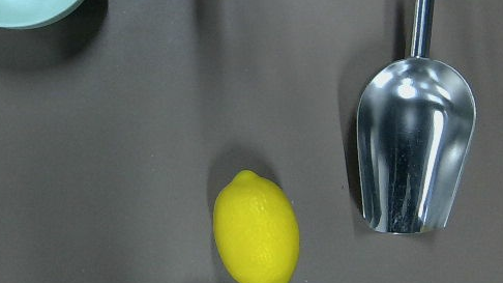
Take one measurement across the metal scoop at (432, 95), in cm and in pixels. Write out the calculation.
Physical size ~ 8.5 cm
Edge pixels: (373, 79), (474, 107)
Apparent size = sqrt((474 - 373)**2 + (107 - 79)**2) = 105 px
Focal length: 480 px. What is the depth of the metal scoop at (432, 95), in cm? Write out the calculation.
Distance from the camera = focal length * physical size / apparent size = 480 * 8.5 / 105 = 38.9 cm
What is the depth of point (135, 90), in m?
0.42
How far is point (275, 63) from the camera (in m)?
0.43
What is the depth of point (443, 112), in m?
0.39
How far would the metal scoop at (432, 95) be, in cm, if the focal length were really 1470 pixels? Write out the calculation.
Distance from the camera = focal length * physical size / apparent size = 1470 * 8.5 / 105 = 119.0 cm
